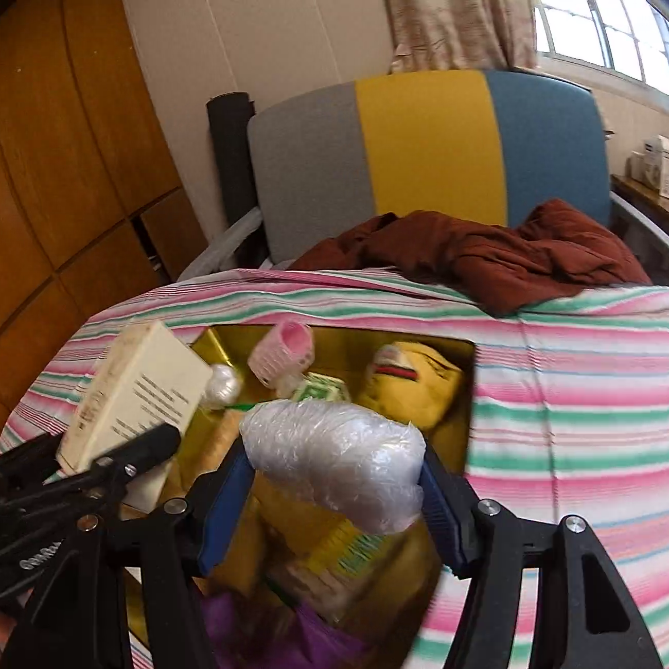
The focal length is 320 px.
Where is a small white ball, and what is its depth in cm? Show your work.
Location: (225, 386)
Endpoints: (216, 409), (229, 365)
Apparent size = sqrt((229 - 216)^2 + (409 - 365)^2) = 46 px
Physical size: about 4.3 cm
Distance from the camera = focal length * physical size / apparent size = 320 * 4.3 / 46 = 29.9 cm
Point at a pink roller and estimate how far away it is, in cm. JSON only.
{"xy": [284, 353], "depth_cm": 25.8}
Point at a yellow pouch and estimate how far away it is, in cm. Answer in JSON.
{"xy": [415, 381], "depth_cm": 20.9}
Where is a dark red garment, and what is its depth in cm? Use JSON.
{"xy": [482, 252], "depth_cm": 31.0}
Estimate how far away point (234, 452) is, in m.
0.105
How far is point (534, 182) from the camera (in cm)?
63.1
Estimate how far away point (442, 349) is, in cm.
23.0
